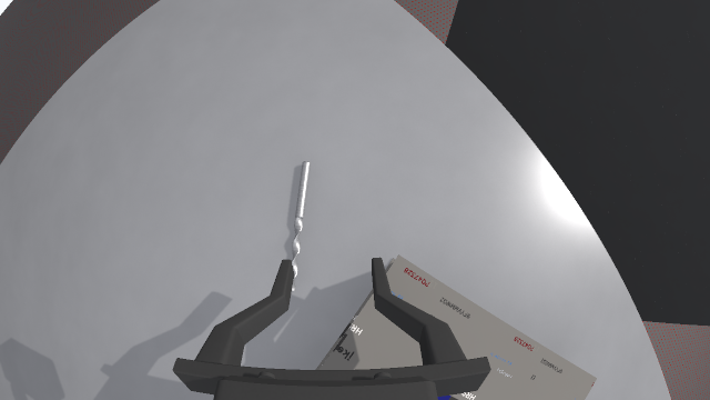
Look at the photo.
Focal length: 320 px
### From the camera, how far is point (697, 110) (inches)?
Roughly 9.6 inches.

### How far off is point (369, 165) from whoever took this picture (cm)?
Roughly 18.3 centimeters.

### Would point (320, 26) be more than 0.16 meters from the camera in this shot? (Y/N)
Y.

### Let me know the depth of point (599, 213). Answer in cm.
Roughly 56.7 centimeters.

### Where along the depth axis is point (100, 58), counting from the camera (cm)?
Roughly 22.2 centimeters.

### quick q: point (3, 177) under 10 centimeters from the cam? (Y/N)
N.

